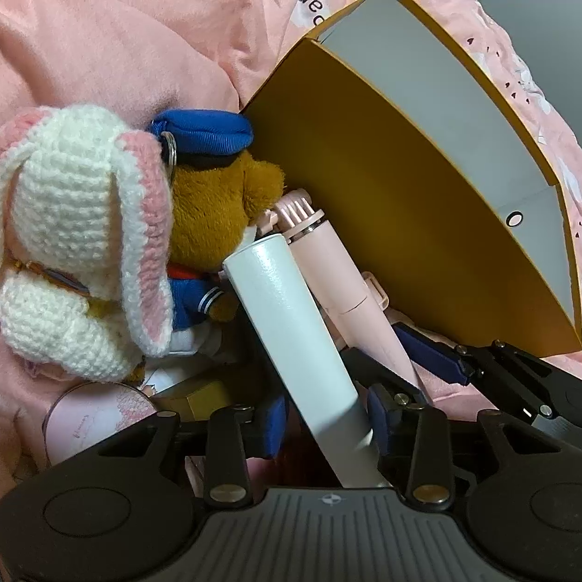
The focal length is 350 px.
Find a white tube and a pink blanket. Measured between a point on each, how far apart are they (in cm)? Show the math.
White tube: pixel (265, 277), depth: about 12.8 cm
Pink blanket: pixel (137, 59), depth: about 10.5 cm
Offset in the image plane: about 11.7 cm
Depth offset = 12.8 - 10.5 = 2.3 cm
Straight-line distance = sqrt(offset in the image plane^2 + depth offset^2) = sqrt(11.7^2 + 2.3^2) = 11.9 cm
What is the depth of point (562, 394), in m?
0.158
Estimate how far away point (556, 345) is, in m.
0.241
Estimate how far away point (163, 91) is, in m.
0.125
